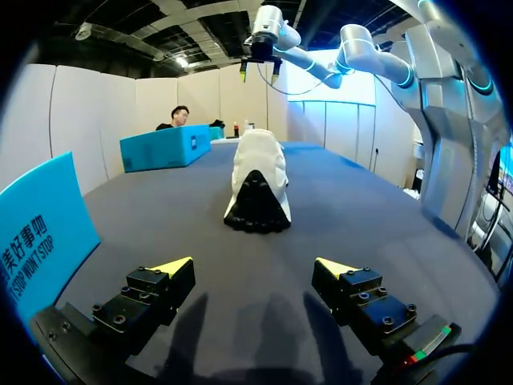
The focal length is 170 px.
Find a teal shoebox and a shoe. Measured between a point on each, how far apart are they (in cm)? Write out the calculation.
Teal shoebox: pixel (170, 147), depth ≈ 51.3 cm
Shoe: pixel (259, 208), depth ≈ 20.1 cm
Offset in the image plane ≈ 34.6 cm
Depth offset = 51.3 - 20.1 = 31.2 cm
Total distance = √(offset in the image plane² + depth offset²) = √(34.6² + 31.2²) = 46.6 cm
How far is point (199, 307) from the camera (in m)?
0.114
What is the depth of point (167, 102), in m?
2.286
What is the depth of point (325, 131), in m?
2.089
